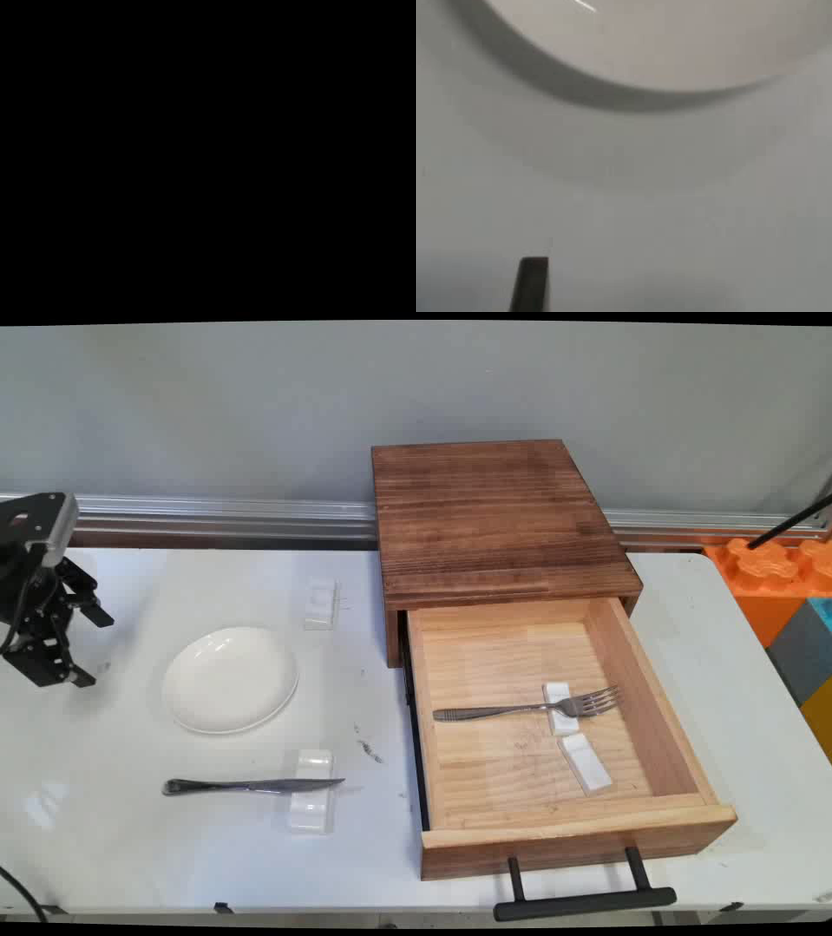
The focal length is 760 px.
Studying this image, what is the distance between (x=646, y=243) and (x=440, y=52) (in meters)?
0.108

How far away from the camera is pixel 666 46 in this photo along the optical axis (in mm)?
280

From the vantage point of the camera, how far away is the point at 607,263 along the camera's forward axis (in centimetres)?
29.6

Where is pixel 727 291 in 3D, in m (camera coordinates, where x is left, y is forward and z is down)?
(-0.039, 0.296, 0.052)

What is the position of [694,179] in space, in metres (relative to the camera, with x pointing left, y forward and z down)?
(-0.027, 0.295, 0.009)

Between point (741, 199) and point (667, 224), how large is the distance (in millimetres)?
29

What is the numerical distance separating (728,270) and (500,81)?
0.114m

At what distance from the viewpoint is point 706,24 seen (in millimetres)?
284

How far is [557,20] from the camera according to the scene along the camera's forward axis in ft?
0.904

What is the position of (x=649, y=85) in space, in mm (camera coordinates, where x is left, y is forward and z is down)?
(-9, 270, -25)

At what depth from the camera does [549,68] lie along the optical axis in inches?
11.53

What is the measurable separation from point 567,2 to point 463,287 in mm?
117

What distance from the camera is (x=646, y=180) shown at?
29.5cm

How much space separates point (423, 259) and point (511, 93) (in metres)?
0.074

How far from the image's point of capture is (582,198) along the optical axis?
0.295 meters

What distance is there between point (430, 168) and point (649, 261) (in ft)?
0.303

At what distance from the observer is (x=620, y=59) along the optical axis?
0.275 m

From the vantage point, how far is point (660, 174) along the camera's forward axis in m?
0.295
